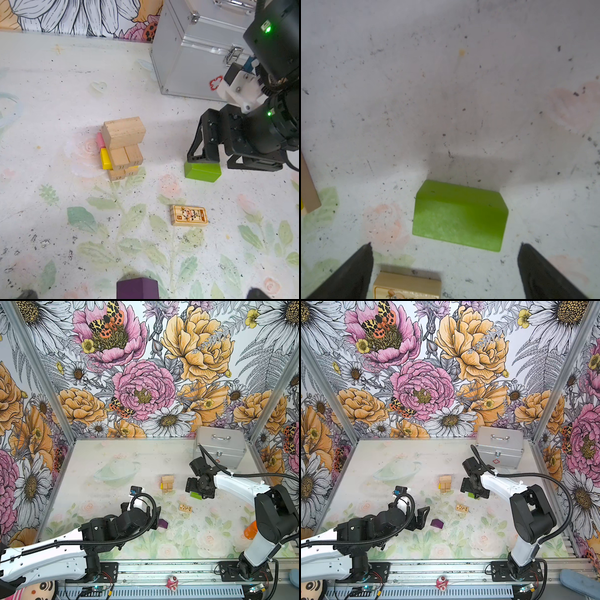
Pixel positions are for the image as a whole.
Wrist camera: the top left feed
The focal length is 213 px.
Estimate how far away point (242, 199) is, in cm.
41.8
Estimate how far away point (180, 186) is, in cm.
39.1
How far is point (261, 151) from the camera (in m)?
0.271
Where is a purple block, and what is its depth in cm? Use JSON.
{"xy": [137, 291], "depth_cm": 26.4}
